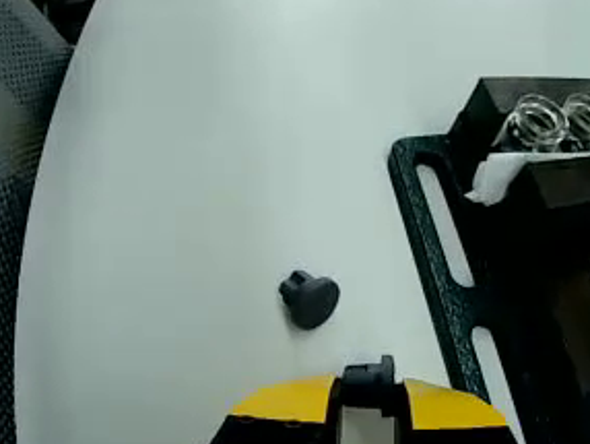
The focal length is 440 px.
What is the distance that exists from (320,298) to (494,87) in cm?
9.8

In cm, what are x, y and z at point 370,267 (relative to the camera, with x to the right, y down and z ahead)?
(2.7, 1.7, 15.7)

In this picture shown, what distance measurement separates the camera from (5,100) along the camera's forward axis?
0.609 ft

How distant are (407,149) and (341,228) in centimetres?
4.5

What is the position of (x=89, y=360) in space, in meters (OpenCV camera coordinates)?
(-0.074, 0.050, 0.139)

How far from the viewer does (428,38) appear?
22.6cm

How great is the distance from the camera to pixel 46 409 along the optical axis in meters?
0.128

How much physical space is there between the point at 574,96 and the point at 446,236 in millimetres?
77

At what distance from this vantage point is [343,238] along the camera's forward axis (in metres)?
0.163

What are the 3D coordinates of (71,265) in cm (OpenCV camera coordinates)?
(-8.8, 1.9, 15.6)

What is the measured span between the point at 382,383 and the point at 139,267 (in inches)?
3.74

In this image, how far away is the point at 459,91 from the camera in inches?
8.01

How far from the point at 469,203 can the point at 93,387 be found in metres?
0.155

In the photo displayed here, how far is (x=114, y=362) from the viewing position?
0.455 feet

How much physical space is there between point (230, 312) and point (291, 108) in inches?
3.84

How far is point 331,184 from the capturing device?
175 millimetres

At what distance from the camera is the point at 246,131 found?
18.9cm

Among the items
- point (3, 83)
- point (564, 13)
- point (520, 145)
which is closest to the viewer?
point (520, 145)

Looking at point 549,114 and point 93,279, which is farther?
point 93,279

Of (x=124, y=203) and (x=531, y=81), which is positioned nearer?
(x=531, y=81)

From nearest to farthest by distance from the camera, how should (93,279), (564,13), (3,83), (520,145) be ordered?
(520,145) < (93,279) < (3,83) < (564,13)

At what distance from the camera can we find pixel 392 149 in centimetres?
17.7

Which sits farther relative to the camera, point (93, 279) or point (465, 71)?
point (465, 71)
